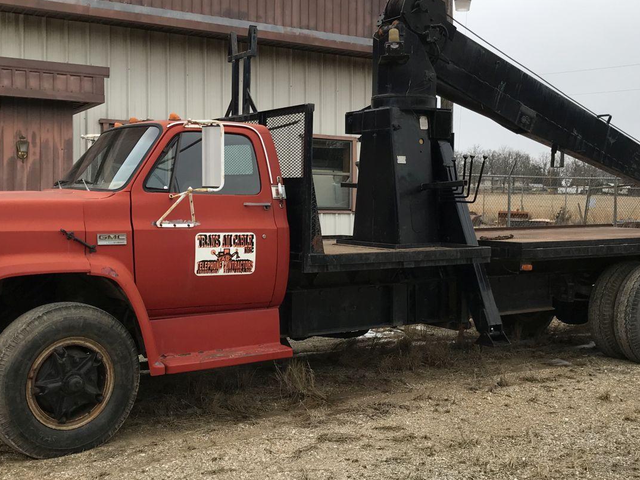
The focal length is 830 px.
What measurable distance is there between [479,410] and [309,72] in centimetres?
815

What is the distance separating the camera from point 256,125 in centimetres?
660

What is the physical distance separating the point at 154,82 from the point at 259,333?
6665 mm

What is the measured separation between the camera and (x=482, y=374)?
793cm

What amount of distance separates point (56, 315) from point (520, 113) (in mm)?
5428

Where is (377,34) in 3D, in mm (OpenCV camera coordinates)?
(559, -2007, 8061)

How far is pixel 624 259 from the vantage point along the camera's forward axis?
352 inches

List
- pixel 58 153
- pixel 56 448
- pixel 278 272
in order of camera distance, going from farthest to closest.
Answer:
1. pixel 58 153
2. pixel 278 272
3. pixel 56 448

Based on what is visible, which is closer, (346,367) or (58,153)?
(346,367)

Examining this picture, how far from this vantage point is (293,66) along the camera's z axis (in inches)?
524

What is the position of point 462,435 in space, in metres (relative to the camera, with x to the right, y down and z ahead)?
(1.02, 1.40, 5.85)

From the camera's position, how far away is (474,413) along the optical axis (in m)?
6.46

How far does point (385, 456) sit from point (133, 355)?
1.84 m

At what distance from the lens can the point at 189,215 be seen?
6.03m

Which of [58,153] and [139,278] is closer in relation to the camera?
[139,278]

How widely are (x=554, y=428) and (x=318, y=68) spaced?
8786mm

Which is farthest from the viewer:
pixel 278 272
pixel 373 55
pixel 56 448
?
pixel 373 55

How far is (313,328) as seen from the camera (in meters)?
6.97

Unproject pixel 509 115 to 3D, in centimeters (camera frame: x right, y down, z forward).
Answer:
(202, -133, 876)

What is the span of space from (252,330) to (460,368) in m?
2.66

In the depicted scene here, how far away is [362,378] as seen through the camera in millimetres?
7728

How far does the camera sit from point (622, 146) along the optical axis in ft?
31.2

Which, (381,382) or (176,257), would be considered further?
(381,382)
